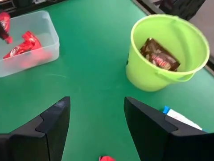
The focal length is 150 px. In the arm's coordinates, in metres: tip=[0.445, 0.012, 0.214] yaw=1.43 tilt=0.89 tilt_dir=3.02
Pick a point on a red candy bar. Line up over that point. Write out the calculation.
Red candy bar: at (3, 21)
Where the gripper would land: (95, 142)
Error right in the image ≈ -0.187 m
Error up in the image ≈ 0.216 m
Image right, in the arm's axes = (cos(yaw), sin(yaw)) = (cos(1.43), sin(1.43)) = (0.140, 0.990)
Image up, in the arm's axes = (-sin(yaw), cos(yaw)) = (-0.990, 0.140)
Move = error right * image right + error up * image up = -0.187 * (0.140, 0.990) + 0.216 * (-0.990, 0.140) = (-0.240, -0.155) m
New position = tip + move = (0.445, 0.012) + (-0.240, -0.155) = (0.205, -0.143) m
Distance to move = sqrt((-0.240)^2 + (-0.155)^2) = 0.286 m
Lined up to begin with (within 0.02 m)? 0.286 >= 0.02, so no
